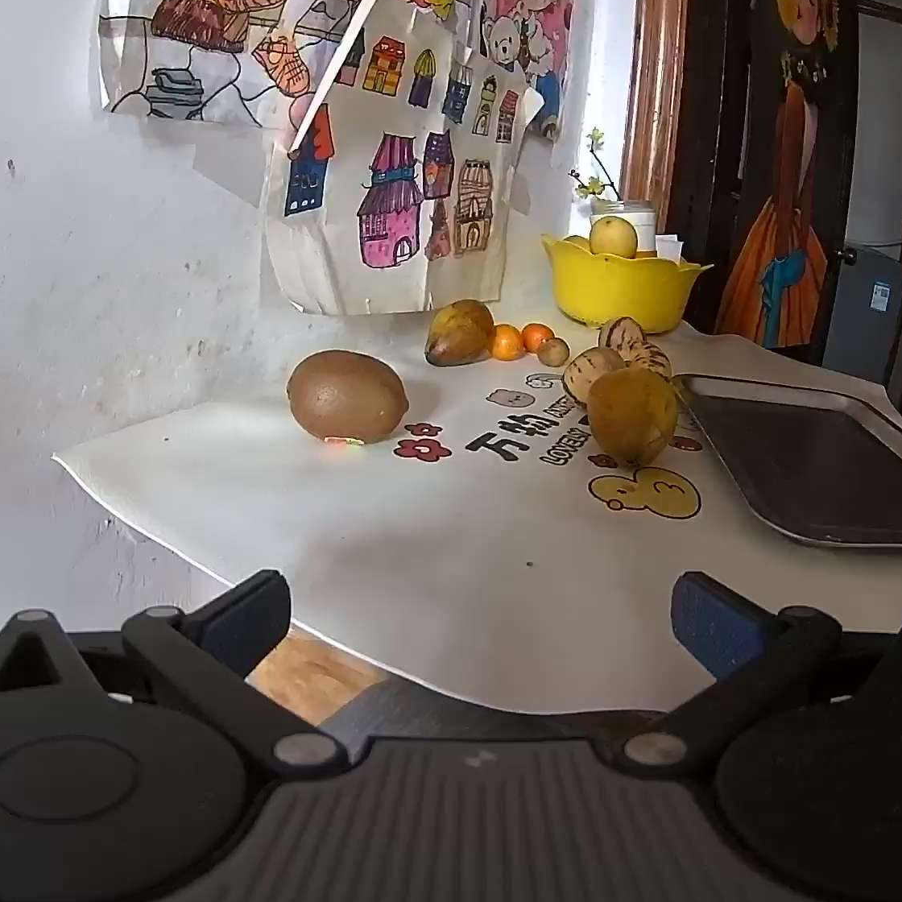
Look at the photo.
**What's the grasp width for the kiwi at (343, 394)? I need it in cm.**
4.5 cm

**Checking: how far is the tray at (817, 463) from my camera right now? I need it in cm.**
37.0 cm

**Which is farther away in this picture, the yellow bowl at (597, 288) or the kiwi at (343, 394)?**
the yellow bowl

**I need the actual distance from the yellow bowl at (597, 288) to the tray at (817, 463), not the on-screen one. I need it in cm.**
36.3 cm

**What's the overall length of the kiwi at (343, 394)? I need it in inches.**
2.5 in

